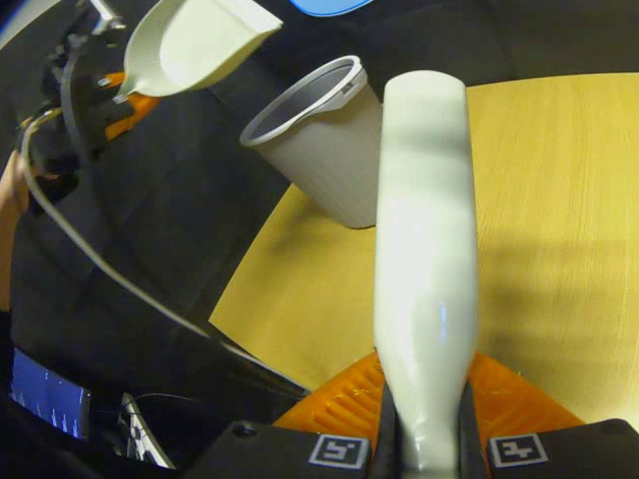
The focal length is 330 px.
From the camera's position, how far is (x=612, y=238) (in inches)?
10.16

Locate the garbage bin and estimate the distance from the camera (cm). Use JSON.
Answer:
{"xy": [321, 139], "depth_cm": 42.3}

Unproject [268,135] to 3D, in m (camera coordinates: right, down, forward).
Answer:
(-0.076, -0.155, 0.420)

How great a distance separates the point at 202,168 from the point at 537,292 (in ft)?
2.897

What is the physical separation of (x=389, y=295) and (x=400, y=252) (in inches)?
0.67

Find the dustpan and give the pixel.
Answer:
(195,38)

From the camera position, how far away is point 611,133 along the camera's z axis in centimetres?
31.4

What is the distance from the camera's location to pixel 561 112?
15.71 inches

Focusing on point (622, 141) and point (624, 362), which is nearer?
point (624, 362)

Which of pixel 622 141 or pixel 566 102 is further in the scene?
pixel 566 102

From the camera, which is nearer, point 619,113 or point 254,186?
point 619,113

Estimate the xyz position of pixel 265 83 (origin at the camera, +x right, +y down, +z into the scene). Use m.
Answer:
(-0.191, -0.504, 0.857)

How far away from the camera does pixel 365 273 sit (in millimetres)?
497

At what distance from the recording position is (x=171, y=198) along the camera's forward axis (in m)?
0.858

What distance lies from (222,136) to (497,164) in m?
0.728

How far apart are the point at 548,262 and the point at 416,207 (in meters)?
0.301

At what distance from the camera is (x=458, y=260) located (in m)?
0.102

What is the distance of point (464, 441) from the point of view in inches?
2.71

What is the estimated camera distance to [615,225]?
0.261 metres
